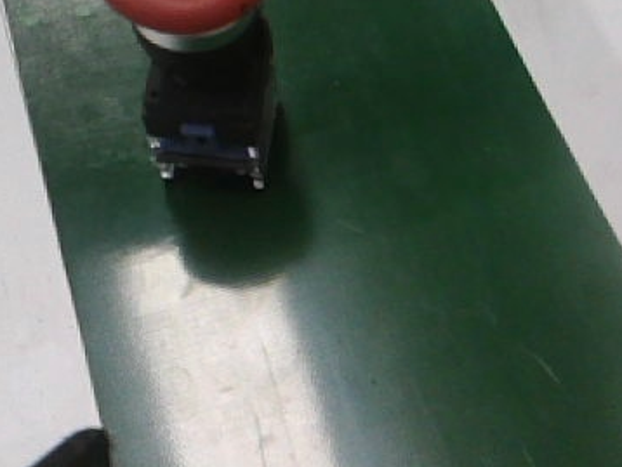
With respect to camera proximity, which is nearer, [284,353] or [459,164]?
[284,353]

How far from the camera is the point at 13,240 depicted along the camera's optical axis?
12.45 inches

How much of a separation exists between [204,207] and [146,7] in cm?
7.1

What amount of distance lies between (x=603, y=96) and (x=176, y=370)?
0.696 ft

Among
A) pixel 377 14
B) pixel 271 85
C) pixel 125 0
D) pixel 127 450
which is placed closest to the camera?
pixel 125 0

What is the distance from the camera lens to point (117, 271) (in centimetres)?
23.3

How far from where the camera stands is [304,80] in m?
0.259

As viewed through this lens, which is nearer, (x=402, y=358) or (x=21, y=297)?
(x=402, y=358)

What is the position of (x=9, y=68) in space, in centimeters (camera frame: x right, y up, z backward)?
(-11.7, 6.4, -34.9)

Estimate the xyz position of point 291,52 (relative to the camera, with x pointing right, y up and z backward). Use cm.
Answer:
(-0.6, 5.5, -26.4)

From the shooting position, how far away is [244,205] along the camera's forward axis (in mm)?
241

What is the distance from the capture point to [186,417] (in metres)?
0.215

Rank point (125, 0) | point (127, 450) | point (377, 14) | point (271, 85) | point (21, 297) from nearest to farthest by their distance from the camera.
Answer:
point (125, 0) → point (127, 450) → point (271, 85) → point (377, 14) → point (21, 297)

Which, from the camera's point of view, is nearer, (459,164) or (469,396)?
(469,396)

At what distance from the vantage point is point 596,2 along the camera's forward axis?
1.178ft

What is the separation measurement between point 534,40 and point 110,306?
21.3cm

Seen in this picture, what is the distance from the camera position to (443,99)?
0.256 metres

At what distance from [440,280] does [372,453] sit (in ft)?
0.166

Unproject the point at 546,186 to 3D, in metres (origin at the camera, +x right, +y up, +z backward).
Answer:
(0.068, 0.014, -0.242)

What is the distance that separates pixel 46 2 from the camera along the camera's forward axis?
27.3 cm

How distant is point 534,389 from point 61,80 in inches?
6.36

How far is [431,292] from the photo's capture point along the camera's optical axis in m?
0.228

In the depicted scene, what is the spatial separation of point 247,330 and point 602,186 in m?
0.165
